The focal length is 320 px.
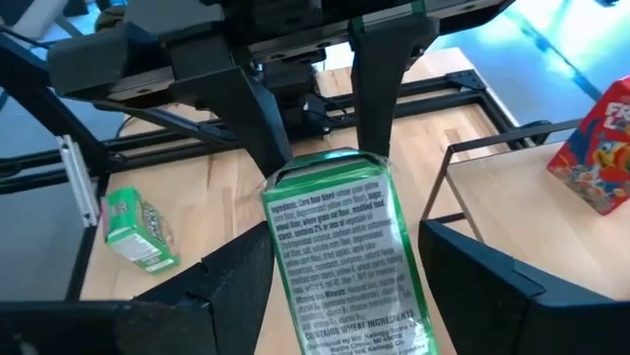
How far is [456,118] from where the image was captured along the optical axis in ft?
2.013

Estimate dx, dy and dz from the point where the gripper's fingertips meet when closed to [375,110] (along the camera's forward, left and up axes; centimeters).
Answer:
(1.4, -1.0, 4.4)

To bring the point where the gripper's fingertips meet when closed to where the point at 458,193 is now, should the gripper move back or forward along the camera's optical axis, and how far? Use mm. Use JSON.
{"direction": "forward", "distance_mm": 242}

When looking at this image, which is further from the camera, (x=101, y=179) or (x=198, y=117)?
(x=198, y=117)

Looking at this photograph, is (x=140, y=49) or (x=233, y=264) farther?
(x=140, y=49)

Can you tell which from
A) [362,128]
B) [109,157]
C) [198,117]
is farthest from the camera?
[198,117]

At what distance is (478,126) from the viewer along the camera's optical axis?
1.957 ft

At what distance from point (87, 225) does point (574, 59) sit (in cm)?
264.6

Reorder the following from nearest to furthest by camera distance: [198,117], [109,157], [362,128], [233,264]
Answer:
[233,264], [362,128], [109,157], [198,117]

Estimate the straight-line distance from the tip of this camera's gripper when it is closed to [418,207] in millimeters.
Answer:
425

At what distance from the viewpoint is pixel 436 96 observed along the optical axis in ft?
2.110

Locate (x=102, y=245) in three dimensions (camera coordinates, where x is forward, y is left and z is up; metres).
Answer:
(0.511, 0.354, -0.108)

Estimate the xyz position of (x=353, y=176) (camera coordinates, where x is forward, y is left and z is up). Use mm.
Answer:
(94, -9, 1)

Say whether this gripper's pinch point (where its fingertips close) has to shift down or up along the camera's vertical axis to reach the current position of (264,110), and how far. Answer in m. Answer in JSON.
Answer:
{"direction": "up", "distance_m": 0.045}

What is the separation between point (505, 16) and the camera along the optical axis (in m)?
2.385

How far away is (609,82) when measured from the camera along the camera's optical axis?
187.3 centimetres

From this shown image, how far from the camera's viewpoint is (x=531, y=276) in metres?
0.065

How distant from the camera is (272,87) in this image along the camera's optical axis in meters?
0.490

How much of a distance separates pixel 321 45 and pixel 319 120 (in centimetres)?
45.9

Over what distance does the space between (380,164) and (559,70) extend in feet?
8.134

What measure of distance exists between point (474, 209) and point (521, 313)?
0.305 meters

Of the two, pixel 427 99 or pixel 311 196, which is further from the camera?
pixel 427 99

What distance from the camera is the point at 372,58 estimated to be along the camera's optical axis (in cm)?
11.3

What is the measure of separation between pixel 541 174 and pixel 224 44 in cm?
37.2

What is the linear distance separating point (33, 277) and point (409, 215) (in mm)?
589

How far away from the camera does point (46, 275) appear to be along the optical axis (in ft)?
1.600

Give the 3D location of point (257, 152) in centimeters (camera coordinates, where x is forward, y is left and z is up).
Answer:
(12.9, 2.6, 1.0)
